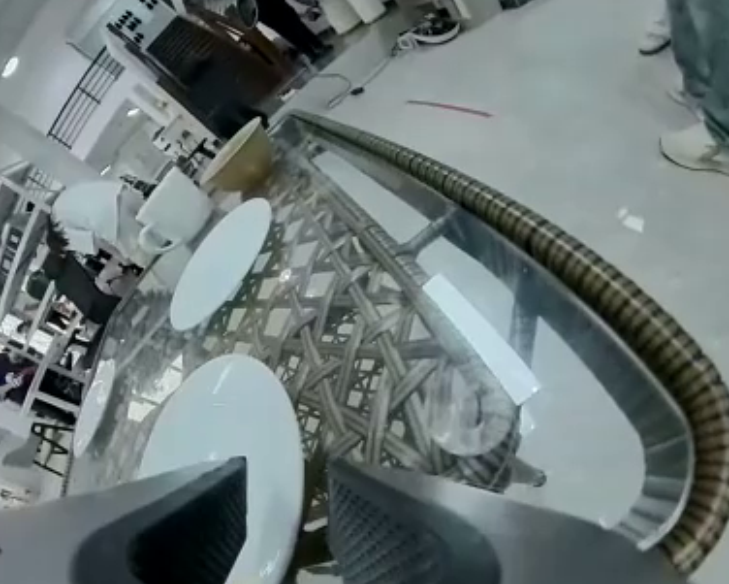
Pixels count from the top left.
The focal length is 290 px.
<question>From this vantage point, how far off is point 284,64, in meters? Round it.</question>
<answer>around 3.63 meters</answer>
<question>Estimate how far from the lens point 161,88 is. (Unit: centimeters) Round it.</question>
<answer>around 303 centimeters</answer>
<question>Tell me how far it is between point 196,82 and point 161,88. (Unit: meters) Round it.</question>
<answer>around 2.47 meters</answer>
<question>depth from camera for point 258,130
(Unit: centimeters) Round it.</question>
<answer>around 32 centimeters</answer>
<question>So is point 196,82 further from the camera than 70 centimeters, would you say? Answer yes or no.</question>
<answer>yes</answer>
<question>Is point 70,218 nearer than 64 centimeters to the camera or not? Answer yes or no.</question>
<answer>no</answer>
